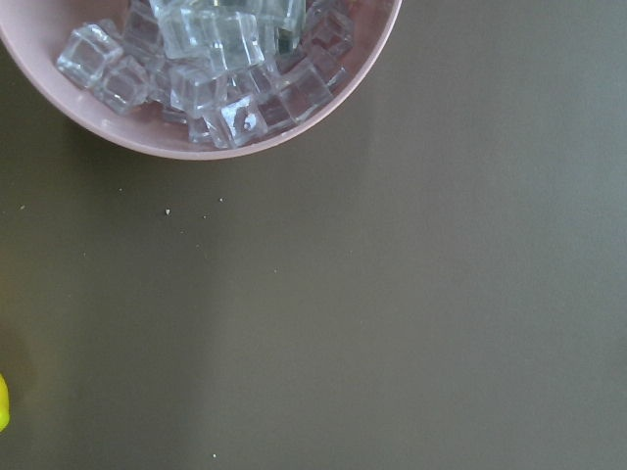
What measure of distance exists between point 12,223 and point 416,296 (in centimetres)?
28.5

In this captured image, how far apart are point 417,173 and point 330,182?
0.199ft

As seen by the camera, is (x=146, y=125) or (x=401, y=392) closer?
(x=146, y=125)

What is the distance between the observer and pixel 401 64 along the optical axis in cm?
30.7

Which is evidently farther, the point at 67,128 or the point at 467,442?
the point at 467,442

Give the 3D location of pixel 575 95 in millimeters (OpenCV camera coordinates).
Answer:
(180, -95, 311)

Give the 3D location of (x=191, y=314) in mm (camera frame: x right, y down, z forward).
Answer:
(-87, 57, 319)

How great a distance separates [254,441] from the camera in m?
0.327

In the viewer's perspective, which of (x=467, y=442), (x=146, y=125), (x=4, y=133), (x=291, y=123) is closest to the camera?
(x=291, y=123)

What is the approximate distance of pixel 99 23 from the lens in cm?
25.2

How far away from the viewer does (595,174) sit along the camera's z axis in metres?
0.316

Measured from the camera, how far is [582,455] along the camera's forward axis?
33.3 cm

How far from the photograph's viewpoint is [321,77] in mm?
232

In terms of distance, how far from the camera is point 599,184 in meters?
0.317

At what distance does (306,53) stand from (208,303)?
0.178m

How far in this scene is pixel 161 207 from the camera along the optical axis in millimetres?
312

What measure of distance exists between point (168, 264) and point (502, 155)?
24.4 cm

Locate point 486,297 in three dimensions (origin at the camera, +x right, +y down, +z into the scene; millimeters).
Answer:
(122, 45, 322)

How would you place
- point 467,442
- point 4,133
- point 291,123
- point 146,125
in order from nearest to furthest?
point 291,123 → point 146,125 → point 4,133 → point 467,442

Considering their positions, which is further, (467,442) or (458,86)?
(467,442)

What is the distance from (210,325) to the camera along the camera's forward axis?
0.320 metres

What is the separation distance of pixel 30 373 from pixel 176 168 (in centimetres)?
17.9

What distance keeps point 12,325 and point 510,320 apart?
1.156 ft
